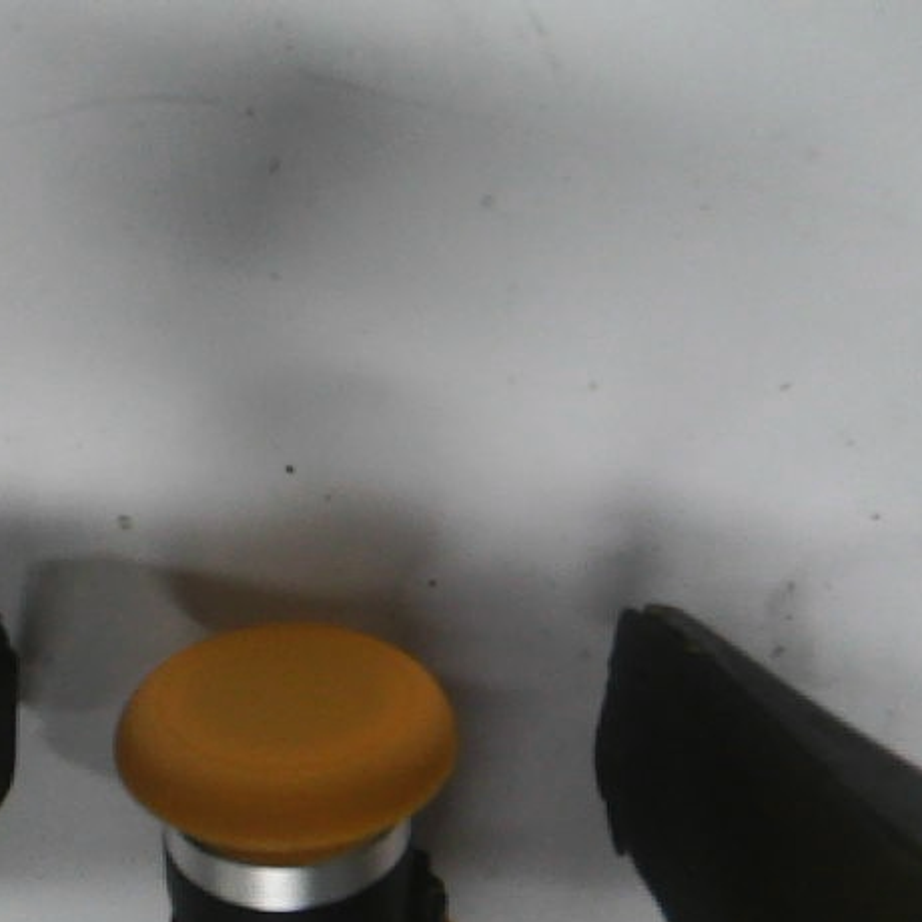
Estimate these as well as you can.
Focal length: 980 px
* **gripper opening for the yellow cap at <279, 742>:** 36 mm
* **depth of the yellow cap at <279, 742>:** 106 mm
